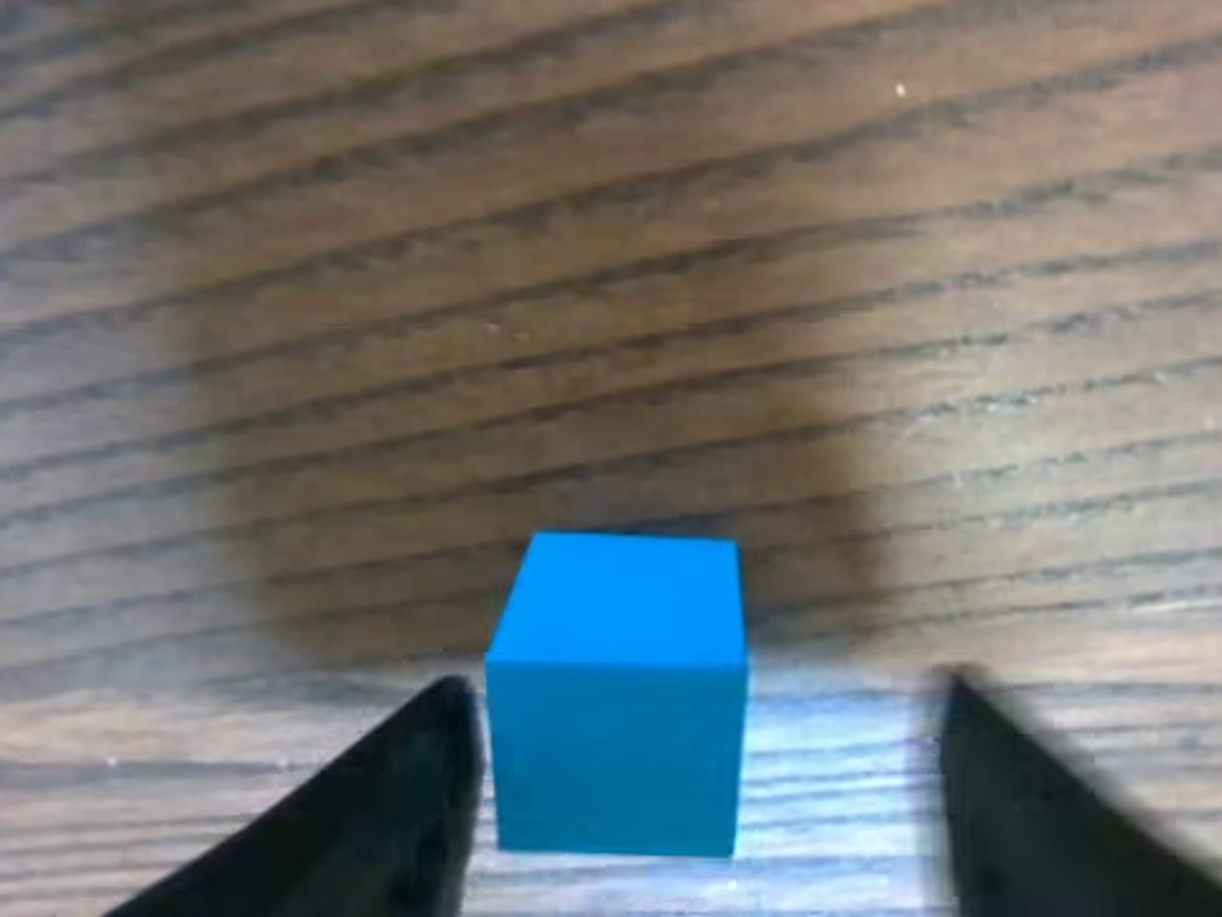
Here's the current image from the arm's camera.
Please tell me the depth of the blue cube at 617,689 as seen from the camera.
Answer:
It's about 8.2 cm away.
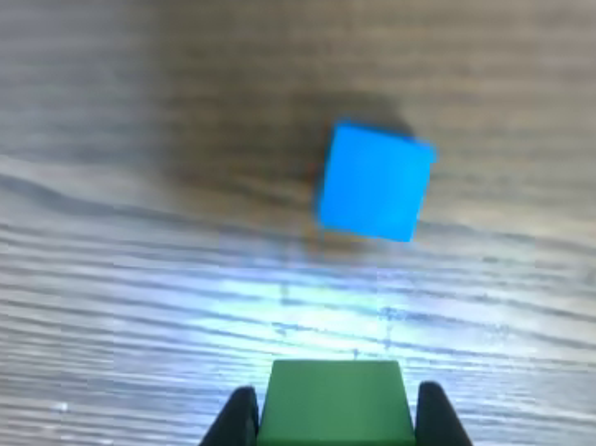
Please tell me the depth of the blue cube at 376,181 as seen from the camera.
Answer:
It's about 14.0 cm away.
